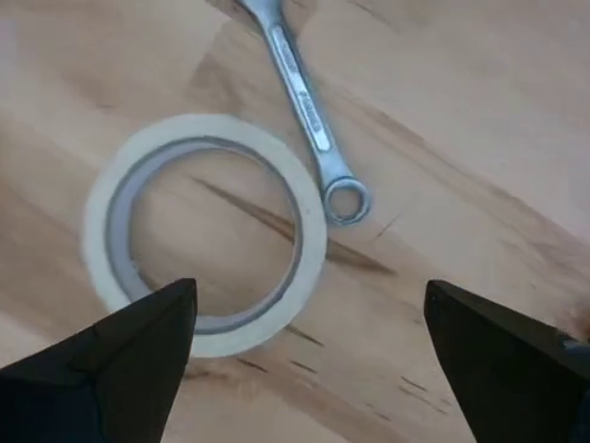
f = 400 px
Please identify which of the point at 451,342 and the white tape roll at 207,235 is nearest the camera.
I'd say the point at 451,342.
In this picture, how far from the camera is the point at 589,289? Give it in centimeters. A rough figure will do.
The camera is 18 centimeters from the point at 589,289.
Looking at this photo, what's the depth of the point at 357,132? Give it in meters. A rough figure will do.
About 0.18 meters.
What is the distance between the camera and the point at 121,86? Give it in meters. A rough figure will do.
0.17 meters.
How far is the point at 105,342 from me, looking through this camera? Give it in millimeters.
I'd estimate 64 millimeters.
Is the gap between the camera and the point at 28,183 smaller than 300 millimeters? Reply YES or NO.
YES.
